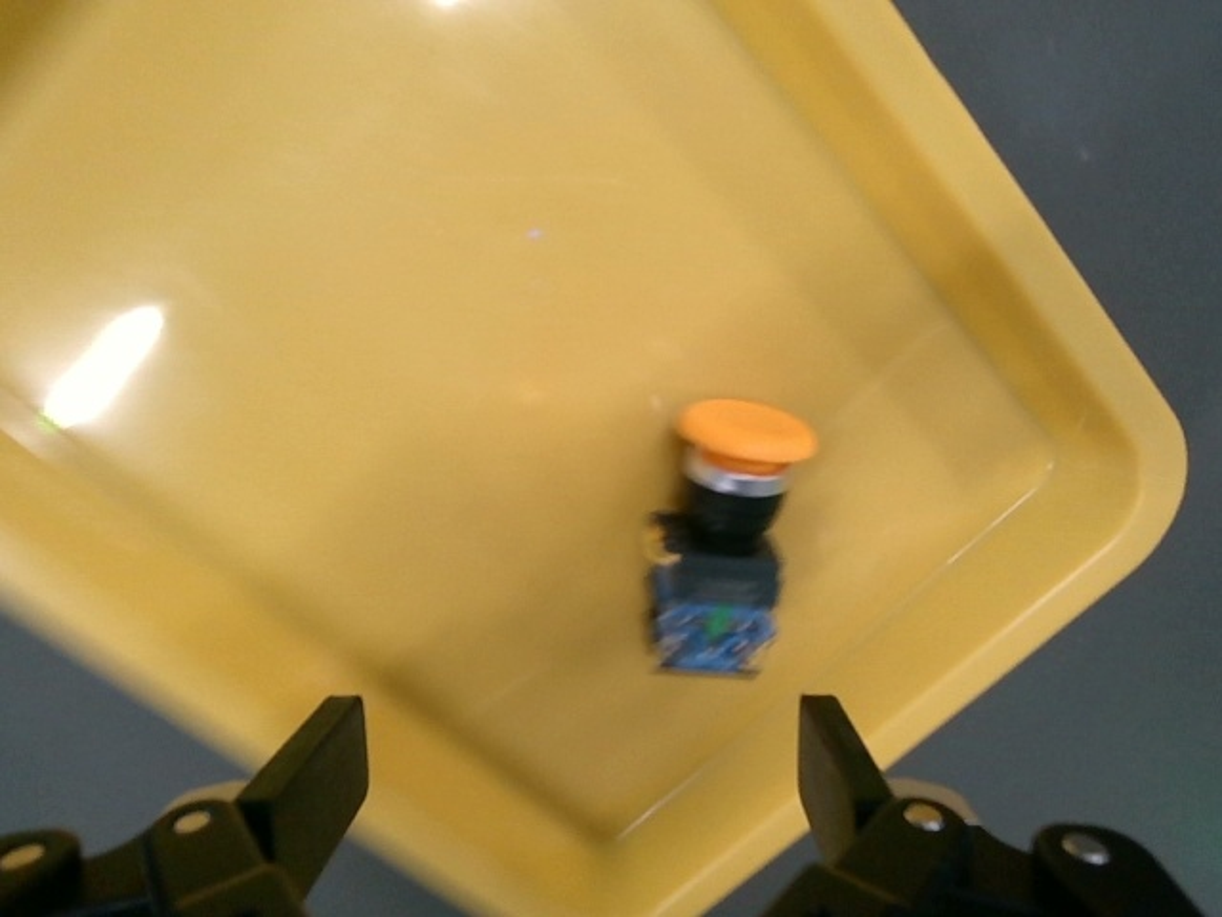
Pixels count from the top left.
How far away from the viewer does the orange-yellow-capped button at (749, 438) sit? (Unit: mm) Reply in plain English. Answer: The estimated depth of the orange-yellow-capped button at (749, 438) from the camera is 206 mm.
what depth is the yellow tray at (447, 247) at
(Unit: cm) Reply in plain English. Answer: The z-distance from the camera to the yellow tray at (447, 247) is 21.0 cm.
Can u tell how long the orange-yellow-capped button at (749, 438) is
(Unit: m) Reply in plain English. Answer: A ruler laid along the orange-yellow-capped button at (749, 438) would read about 0.040 m.
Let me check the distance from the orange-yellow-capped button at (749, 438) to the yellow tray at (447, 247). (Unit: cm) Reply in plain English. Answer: Between the orange-yellow-capped button at (749, 438) and the yellow tray at (447, 247), the distance is 10.1 cm.
